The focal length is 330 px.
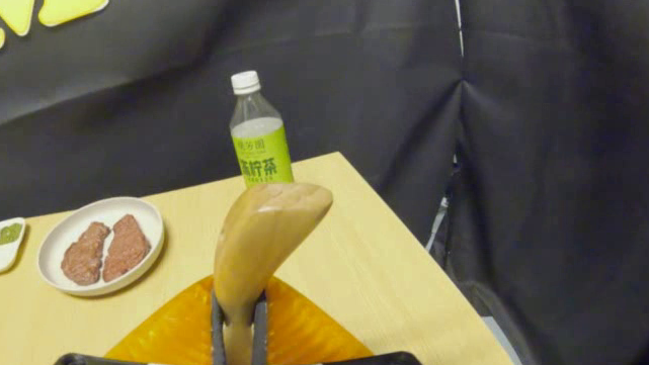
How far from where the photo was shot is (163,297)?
1.035 ft

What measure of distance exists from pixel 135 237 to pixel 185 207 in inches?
3.83

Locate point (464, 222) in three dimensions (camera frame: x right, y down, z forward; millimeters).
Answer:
(417, 139, 889)

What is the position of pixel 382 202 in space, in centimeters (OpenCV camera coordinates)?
(8.2, 3.3, 45.4)

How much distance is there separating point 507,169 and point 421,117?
26.0cm

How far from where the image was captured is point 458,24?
64.2 cm

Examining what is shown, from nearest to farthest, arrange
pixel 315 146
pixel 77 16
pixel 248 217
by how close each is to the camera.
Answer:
pixel 248 217 < pixel 77 16 < pixel 315 146

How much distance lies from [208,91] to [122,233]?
0.342 meters

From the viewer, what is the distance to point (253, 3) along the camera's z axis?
51.1 centimetres

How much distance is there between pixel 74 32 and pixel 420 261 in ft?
2.284

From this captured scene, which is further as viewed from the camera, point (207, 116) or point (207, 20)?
point (207, 116)

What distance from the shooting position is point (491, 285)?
836 millimetres

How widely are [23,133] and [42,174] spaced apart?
0.362 feet

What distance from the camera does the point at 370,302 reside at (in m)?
0.313

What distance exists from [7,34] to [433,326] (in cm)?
85.2

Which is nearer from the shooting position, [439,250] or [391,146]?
[391,146]

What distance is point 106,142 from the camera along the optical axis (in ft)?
1.730

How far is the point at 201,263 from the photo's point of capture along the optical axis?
0.364 meters

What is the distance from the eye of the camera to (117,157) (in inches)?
21.72

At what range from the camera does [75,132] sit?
48.9 cm

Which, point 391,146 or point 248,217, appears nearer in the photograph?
point 248,217

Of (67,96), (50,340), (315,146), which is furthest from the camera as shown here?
(315,146)

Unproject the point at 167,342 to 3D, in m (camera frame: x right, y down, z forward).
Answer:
(-0.046, 0.062, 0.086)
